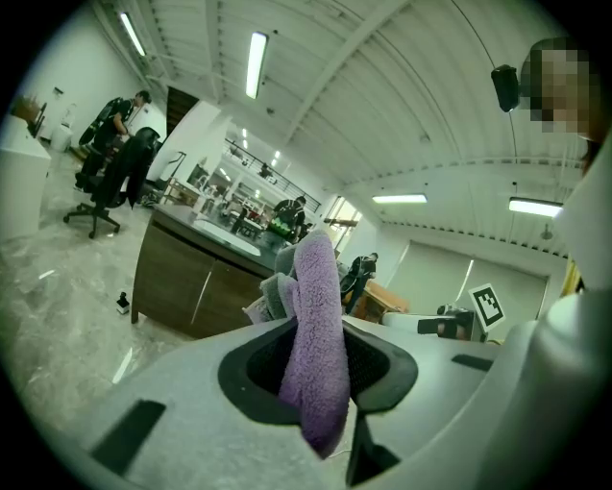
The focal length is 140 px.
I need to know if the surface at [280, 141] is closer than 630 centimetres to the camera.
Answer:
yes
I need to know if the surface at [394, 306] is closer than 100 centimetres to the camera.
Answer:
no
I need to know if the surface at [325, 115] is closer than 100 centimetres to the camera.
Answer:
no
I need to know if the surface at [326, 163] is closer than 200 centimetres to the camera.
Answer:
no
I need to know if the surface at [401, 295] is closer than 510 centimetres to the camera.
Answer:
yes
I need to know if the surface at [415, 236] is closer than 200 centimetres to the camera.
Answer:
no
